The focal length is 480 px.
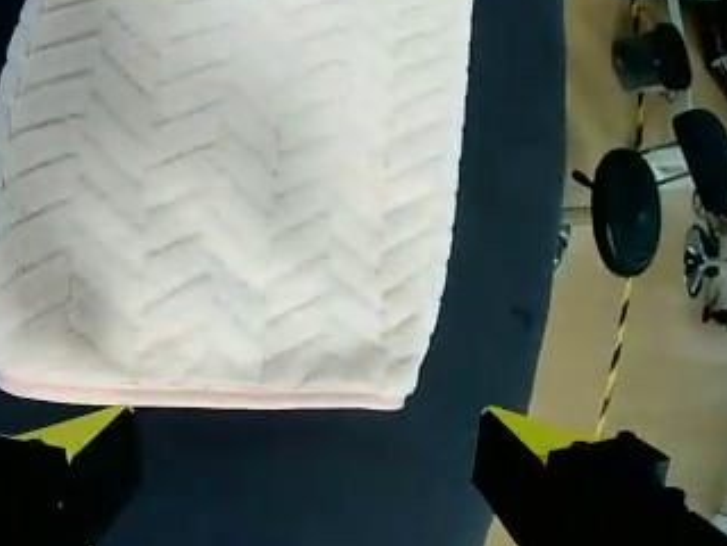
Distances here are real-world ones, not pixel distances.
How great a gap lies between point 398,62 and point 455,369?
165 mm

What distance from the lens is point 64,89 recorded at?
138mm

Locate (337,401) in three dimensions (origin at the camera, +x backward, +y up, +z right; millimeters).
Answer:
(-196, -54, -10)

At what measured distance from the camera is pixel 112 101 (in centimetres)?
14.8

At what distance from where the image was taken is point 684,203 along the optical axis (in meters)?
1.871

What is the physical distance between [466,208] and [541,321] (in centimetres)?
9.6

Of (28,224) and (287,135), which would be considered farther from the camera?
(287,135)

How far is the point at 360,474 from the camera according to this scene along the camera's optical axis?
0.236m

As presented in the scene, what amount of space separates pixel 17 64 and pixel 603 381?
5.941 feet

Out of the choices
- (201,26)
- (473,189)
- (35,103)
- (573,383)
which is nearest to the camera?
(35,103)

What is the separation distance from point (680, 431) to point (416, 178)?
2.584 metres

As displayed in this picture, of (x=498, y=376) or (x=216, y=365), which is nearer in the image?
(x=216, y=365)

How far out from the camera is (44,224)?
13.7 cm

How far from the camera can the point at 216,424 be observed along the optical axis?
0.654ft

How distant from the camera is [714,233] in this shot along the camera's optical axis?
1976 millimetres

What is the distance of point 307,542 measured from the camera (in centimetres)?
22.5

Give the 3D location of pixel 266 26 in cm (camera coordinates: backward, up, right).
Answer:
(-18.0, 10.4, -3.9)

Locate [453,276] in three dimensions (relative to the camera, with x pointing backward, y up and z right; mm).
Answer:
(-255, -2, 48)

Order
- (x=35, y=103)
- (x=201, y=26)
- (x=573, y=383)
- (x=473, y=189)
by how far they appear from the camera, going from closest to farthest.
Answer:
(x=35, y=103), (x=201, y=26), (x=473, y=189), (x=573, y=383)

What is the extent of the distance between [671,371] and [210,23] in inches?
91.92

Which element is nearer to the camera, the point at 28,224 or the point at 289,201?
the point at 28,224

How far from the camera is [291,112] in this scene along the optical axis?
18.8 centimetres

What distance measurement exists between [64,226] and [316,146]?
10.6 cm
